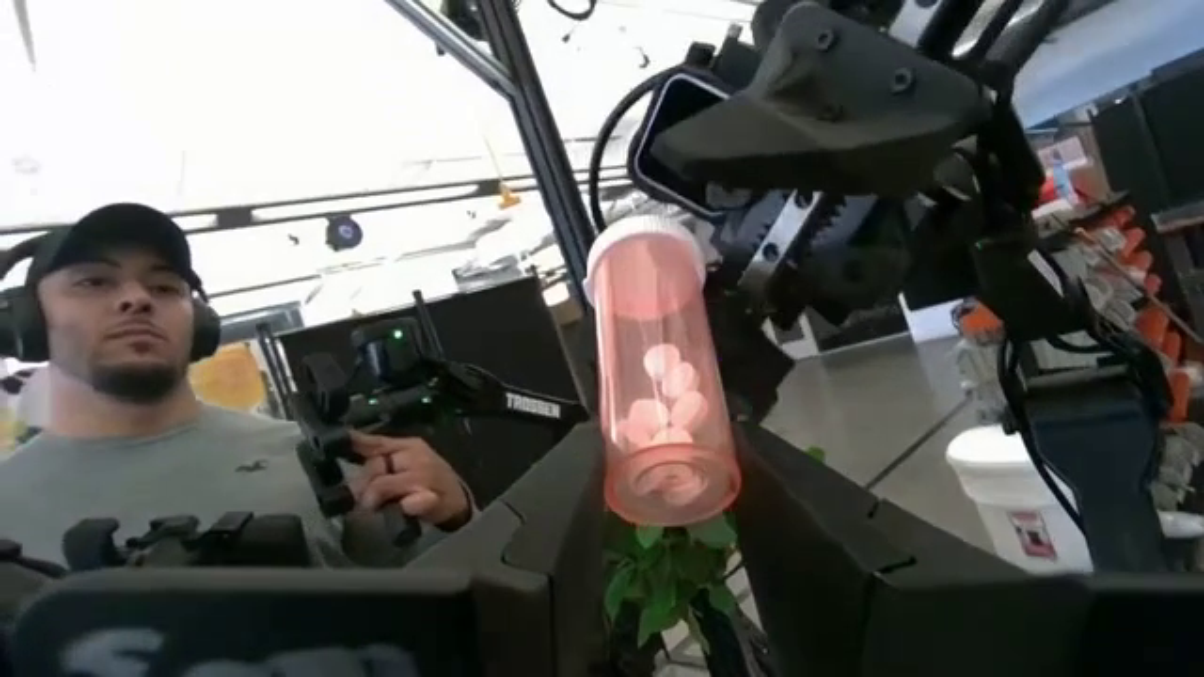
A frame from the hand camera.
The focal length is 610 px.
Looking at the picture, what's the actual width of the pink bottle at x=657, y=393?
2.2cm, roughly.
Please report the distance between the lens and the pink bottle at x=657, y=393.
Estimated at 10.2cm.
